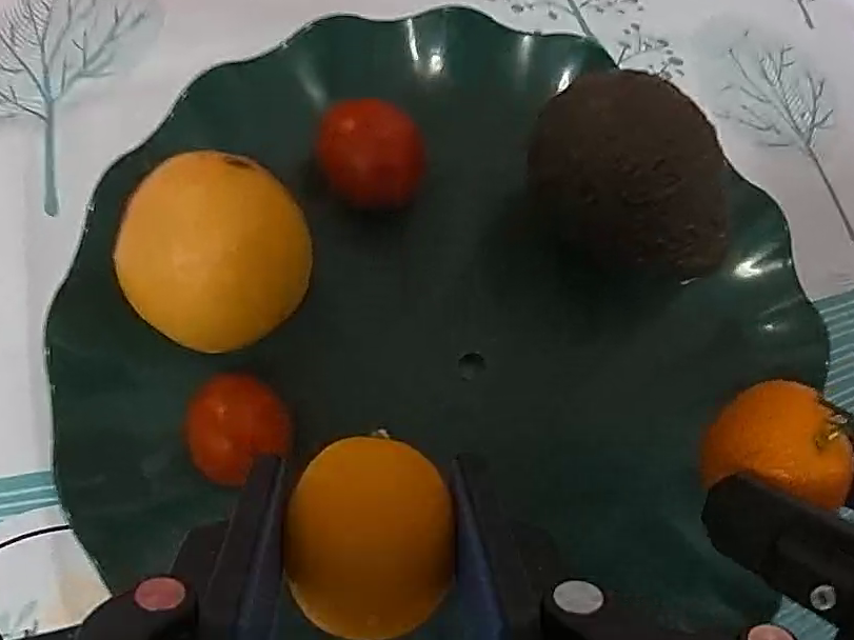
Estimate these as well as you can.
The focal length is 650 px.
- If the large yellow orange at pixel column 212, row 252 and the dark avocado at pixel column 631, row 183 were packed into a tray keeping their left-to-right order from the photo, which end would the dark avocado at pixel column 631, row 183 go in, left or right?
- Right.
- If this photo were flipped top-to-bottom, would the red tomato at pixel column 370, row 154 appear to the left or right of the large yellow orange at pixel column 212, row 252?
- Right.
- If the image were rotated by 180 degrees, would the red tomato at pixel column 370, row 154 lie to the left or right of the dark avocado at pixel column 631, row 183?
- Right.
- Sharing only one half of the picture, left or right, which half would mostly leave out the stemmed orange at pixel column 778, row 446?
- Left.
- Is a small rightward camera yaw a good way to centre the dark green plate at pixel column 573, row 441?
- Yes.
